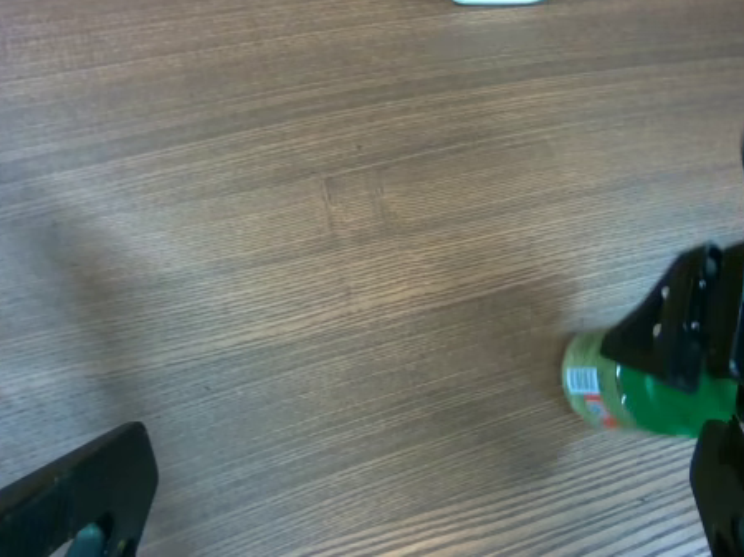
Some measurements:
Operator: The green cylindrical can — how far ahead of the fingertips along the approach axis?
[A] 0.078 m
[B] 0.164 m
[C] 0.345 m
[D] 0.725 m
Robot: B
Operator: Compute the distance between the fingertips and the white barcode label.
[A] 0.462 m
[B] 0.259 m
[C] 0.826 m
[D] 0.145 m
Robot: B
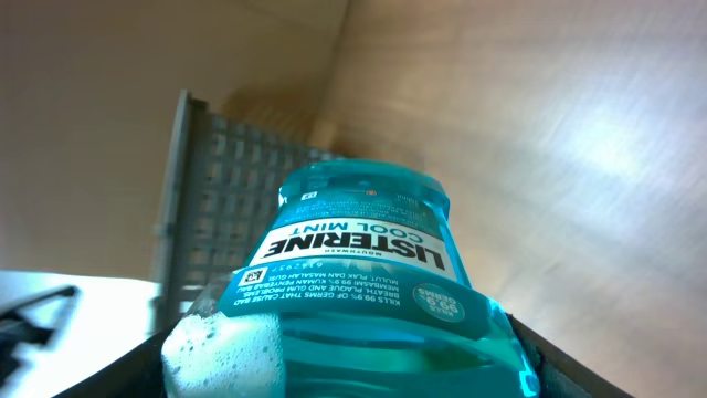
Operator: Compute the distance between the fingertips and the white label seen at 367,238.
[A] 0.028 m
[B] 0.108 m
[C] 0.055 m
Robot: A
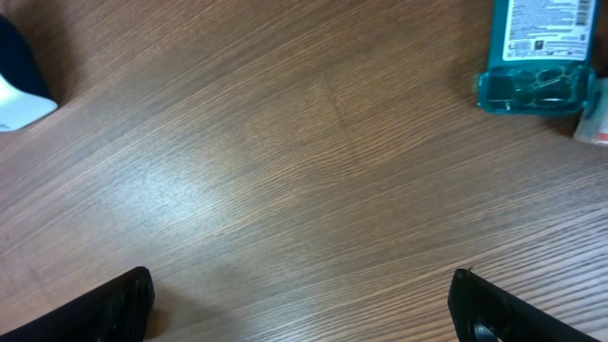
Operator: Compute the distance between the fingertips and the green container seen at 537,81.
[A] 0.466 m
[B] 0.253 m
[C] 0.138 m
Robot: B
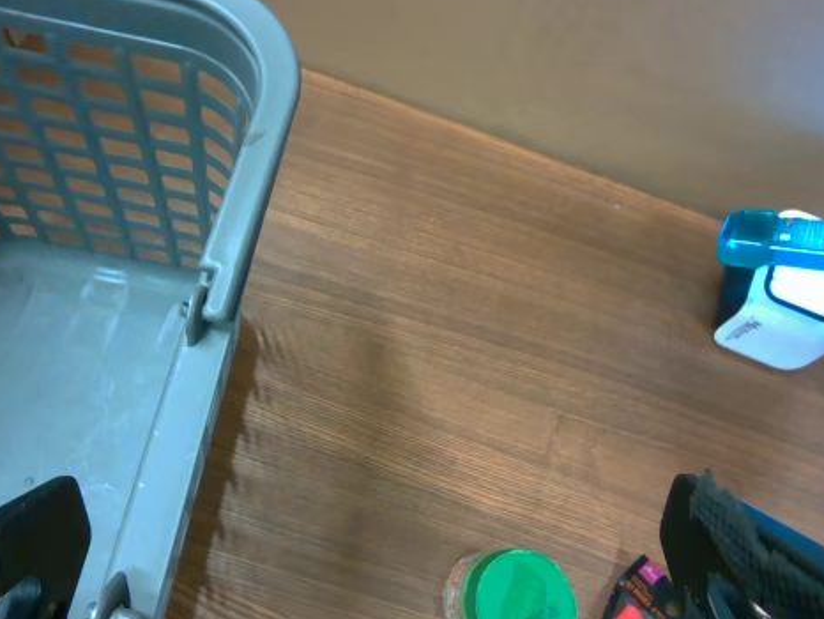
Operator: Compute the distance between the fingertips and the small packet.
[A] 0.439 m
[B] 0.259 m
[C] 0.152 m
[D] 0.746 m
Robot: A
